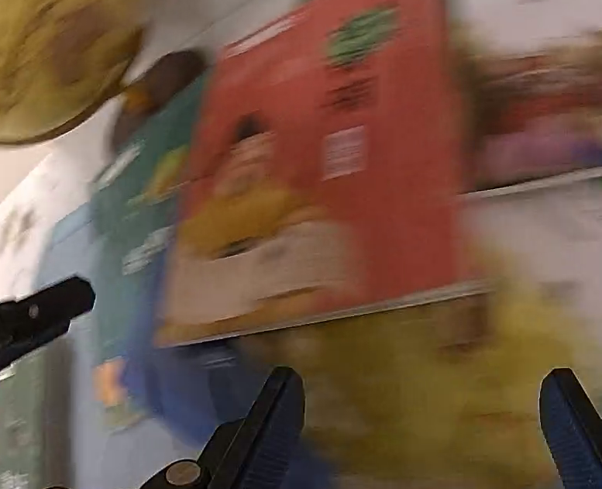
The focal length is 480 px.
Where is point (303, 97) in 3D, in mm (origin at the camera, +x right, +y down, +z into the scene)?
(-1, -80, 253)

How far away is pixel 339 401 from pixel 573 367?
89mm

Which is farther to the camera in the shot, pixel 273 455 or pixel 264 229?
pixel 264 229

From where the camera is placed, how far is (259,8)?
39.6cm

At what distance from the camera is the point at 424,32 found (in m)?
0.218

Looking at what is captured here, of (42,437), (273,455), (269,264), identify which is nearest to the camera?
(273,455)

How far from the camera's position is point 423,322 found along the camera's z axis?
17.0 centimetres

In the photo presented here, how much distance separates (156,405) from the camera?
0.841 feet

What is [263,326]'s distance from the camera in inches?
8.13

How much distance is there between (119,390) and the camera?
11.38 inches

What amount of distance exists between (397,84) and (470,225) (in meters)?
0.081

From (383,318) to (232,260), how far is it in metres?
0.087

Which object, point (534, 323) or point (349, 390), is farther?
point (349, 390)

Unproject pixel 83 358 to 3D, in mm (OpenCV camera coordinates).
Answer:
(-173, 84, 337)

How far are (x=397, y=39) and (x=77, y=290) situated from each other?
203mm

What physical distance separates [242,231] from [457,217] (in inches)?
4.41

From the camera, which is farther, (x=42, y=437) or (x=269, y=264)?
(x=42, y=437)

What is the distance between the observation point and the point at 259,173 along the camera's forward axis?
24.8 cm

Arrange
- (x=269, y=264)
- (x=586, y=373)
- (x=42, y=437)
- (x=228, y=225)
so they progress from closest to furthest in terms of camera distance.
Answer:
(x=586, y=373), (x=269, y=264), (x=228, y=225), (x=42, y=437)

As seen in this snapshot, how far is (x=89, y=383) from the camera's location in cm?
32.0

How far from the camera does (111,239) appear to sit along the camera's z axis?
0.353 m

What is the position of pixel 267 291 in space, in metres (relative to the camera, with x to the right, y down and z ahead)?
(-0.015, 0.021, 0.210)

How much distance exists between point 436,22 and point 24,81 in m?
0.264
